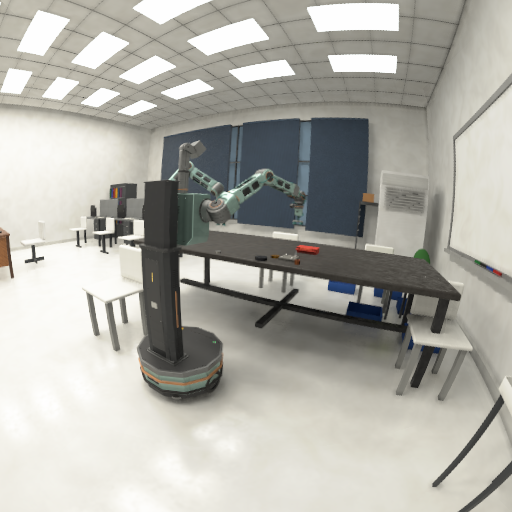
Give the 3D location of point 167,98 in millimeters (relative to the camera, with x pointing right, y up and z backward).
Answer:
(-2330, 4147, -5311)

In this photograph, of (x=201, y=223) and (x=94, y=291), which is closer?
(x=201, y=223)

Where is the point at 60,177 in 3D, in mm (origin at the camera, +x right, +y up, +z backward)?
(-5624, 2258, -5305)

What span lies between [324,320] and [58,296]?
324.1cm

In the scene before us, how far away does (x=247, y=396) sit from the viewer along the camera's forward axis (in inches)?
54.23

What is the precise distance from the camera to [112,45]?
2563 mm

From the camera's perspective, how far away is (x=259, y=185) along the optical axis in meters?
1.33

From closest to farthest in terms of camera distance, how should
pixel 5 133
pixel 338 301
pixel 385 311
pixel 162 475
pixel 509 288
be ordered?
pixel 162 475 < pixel 509 288 < pixel 385 311 < pixel 338 301 < pixel 5 133

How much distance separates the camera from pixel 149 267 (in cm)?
119.8

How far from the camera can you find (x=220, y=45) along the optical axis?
3.06 metres

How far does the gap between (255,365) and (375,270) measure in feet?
3.65

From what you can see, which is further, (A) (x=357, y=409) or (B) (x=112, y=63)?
(B) (x=112, y=63)

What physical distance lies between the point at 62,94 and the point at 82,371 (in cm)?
635.7

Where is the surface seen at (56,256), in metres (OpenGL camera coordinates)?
(-4.423, -0.011, -4.240)

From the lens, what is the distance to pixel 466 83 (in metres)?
1.79

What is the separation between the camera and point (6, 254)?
2544 millimetres

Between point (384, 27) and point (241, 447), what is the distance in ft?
15.24

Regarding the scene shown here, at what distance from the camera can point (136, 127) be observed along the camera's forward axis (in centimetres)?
733.1

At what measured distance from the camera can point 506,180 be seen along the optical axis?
1269 mm

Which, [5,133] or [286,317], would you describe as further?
[5,133]

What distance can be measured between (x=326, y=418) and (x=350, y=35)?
15.003 ft

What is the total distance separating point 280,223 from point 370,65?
4192 mm

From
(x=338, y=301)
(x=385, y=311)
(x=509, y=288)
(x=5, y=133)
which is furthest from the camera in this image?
(x=5, y=133)
